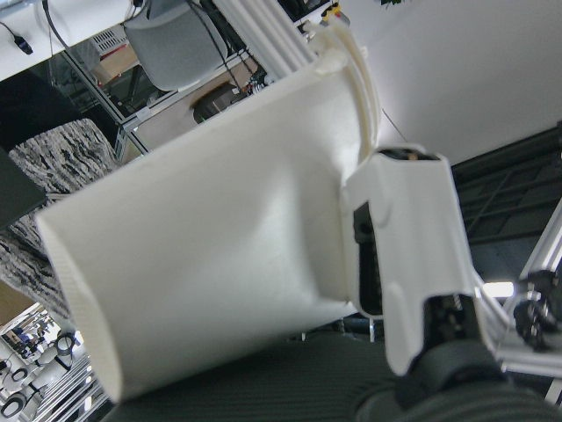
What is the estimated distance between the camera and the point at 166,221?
16.6 cm

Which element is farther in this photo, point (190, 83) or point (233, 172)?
point (190, 83)

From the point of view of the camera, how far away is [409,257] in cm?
12.5

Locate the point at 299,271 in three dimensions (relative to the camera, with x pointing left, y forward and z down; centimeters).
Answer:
(-1.0, 23.9, 3.4)

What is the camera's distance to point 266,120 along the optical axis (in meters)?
0.219

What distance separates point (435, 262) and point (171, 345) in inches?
6.22

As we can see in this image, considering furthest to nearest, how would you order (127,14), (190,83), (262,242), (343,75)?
(190,83) > (127,14) > (343,75) > (262,242)

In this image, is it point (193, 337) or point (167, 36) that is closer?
point (193, 337)

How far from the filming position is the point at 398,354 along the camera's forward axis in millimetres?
120

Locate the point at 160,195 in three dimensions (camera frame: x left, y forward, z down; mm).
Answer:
(51, 170, -8)

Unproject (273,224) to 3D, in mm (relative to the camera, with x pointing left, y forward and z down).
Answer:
(4, 209, 5)

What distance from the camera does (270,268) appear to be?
22.9cm

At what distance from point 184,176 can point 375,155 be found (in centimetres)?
8.8

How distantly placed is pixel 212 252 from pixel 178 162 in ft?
0.149

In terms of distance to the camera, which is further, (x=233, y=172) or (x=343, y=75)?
(x=343, y=75)

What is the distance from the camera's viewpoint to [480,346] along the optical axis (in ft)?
0.327

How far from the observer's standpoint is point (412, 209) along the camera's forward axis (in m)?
0.135

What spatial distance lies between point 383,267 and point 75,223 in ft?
0.523

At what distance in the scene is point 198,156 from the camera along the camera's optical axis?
0.194m

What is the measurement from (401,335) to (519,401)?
3.6cm

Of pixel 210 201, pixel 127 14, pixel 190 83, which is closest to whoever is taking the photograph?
pixel 210 201

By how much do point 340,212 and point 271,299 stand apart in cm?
6.5

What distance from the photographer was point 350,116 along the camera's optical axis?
0.239 metres
